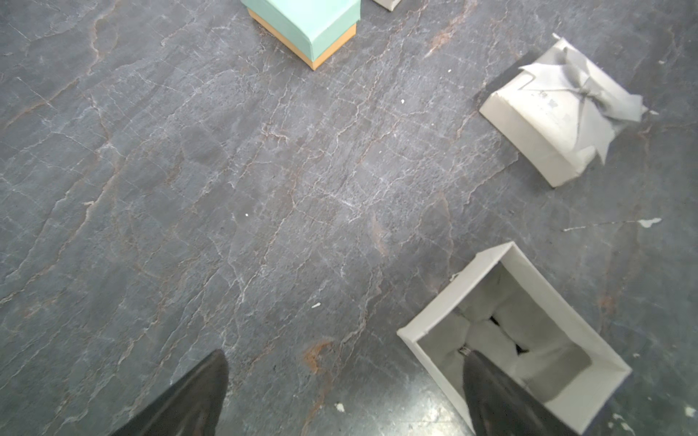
Can you estimate how wide the lid actually is?
Answer: 74 millimetres
